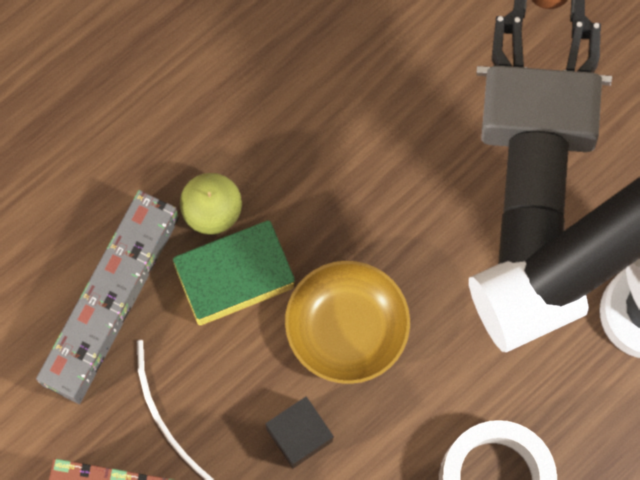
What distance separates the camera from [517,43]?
1406 millimetres

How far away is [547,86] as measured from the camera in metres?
1.382

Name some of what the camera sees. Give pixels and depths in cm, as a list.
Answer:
- block (299,432): 150.6 cm
- box (108,297): 153.2 cm

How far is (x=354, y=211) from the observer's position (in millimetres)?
1606

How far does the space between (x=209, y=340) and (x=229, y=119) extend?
229 mm

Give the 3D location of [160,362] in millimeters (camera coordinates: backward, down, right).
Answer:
(-1565, 120, -156)

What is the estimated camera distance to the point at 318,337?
1571mm

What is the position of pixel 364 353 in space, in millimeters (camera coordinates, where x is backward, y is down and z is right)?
(-1568, 112, 44)

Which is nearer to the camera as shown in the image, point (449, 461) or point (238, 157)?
point (449, 461)

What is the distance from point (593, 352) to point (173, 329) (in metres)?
0.415

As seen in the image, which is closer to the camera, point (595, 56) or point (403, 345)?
point (595, 56)

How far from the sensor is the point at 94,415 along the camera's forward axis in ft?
5.090

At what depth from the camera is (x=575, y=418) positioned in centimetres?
156.2

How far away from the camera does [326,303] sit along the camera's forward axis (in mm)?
1579

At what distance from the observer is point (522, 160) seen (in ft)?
4.482

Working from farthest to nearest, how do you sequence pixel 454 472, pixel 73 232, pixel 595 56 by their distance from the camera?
1. pixel 73 232
2. pixel 454 472
3. pixel 595 56

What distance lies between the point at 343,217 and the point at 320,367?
158 mm

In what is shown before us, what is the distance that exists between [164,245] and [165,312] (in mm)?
68
